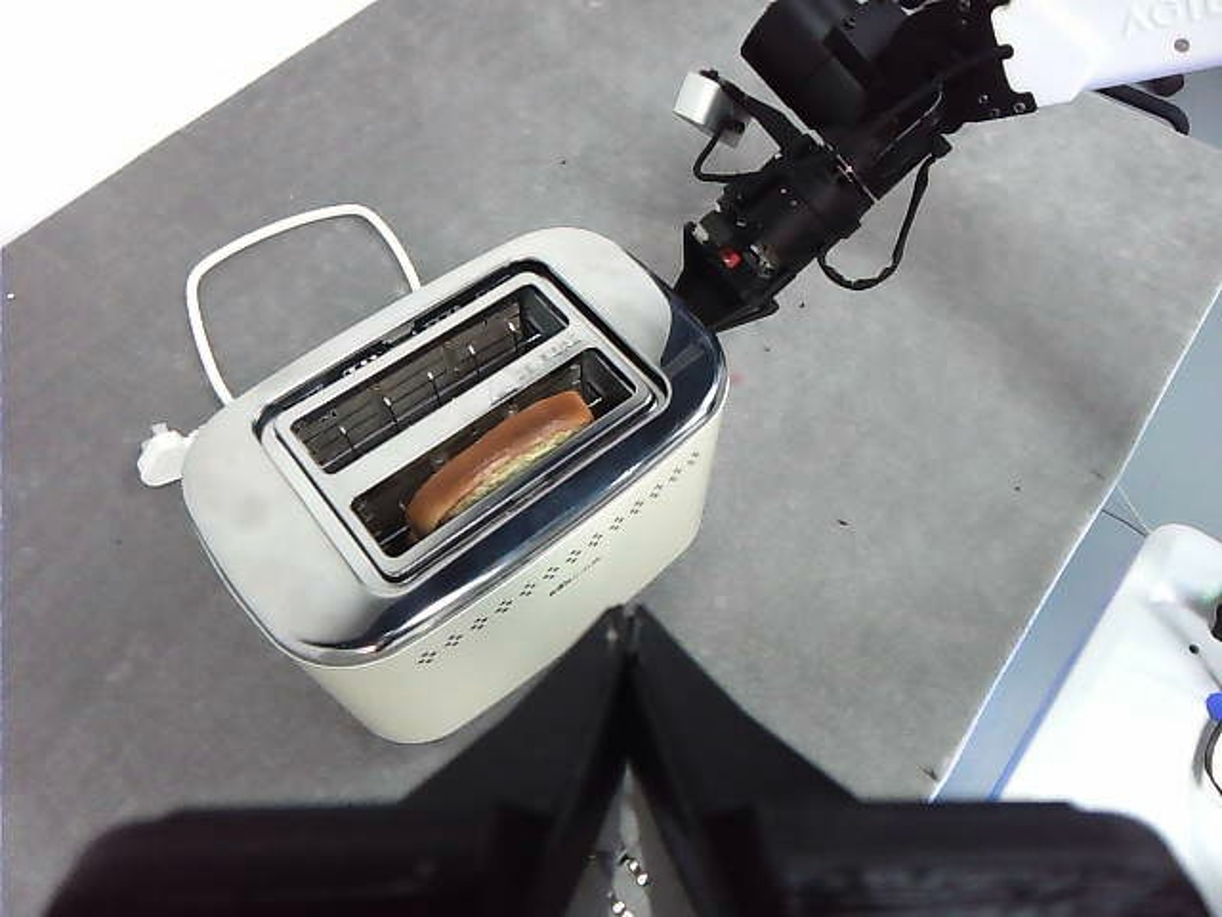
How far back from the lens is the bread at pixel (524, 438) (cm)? 39.8 centimeters
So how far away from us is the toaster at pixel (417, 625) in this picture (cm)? 35.7 centimeters
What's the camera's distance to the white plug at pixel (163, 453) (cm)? 57.5 centimeters
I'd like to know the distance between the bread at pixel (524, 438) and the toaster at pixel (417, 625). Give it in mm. 97 millimeters
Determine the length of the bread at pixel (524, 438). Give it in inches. 3.9 inches
